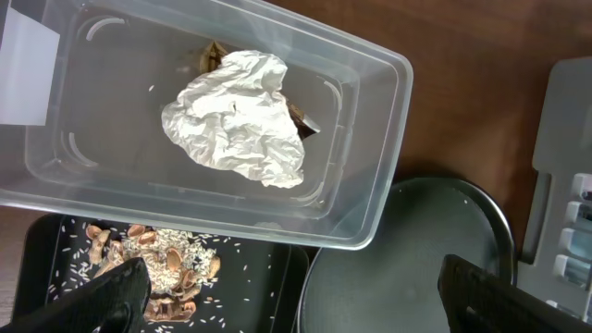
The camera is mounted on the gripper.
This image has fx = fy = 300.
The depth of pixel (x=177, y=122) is 29 cm.
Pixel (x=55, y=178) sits 29 cm from the camera.
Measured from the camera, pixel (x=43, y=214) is 30 cm away.
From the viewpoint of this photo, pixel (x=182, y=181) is 33 cm away.
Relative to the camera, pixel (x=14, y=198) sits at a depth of 21 cm.
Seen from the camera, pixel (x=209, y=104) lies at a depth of 29 cm.
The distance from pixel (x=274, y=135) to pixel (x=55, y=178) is 22 cm.
